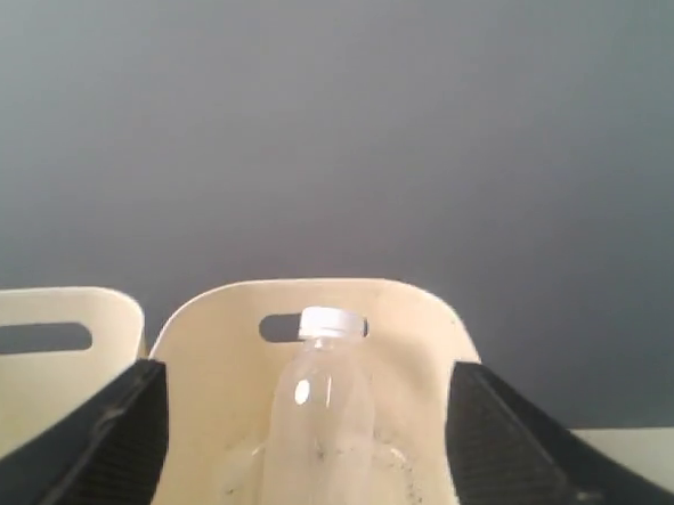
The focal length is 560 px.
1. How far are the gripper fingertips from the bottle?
about 25.0 centimetres
